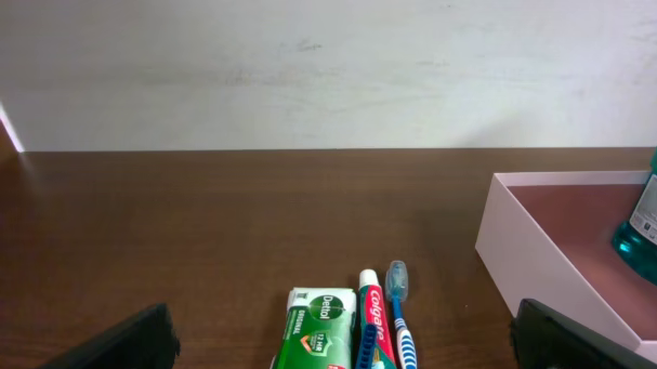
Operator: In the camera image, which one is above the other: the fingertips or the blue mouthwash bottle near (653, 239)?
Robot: the blue mouthwash bottle near (653, 239)
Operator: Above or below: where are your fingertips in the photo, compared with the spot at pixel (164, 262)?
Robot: below
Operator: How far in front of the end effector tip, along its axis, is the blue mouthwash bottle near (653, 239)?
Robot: around 20.7 cm
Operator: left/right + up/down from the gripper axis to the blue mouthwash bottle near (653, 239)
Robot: 28.9 cm to the right / 11.0 cm down
